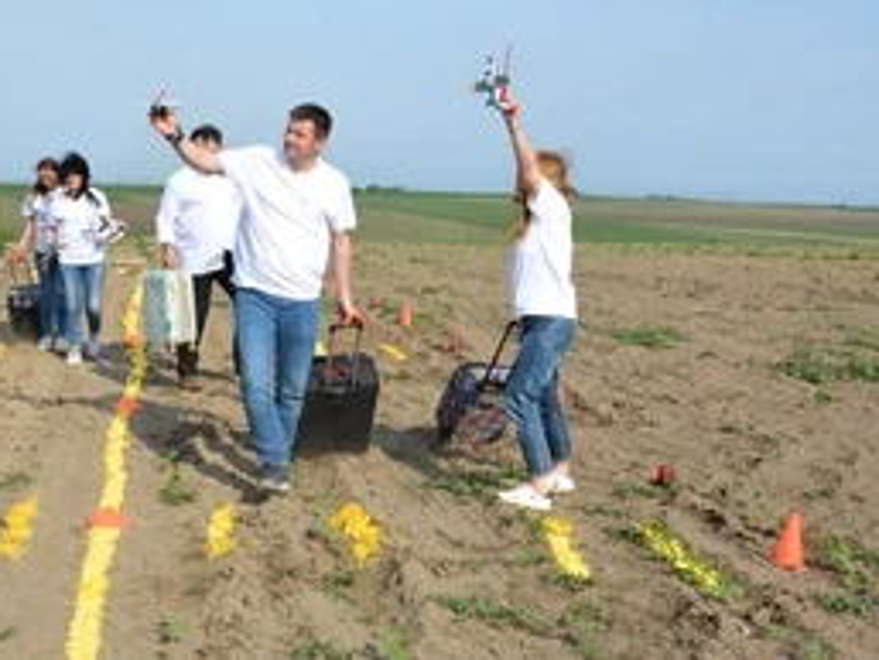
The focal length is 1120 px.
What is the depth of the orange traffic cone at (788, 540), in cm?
569.5
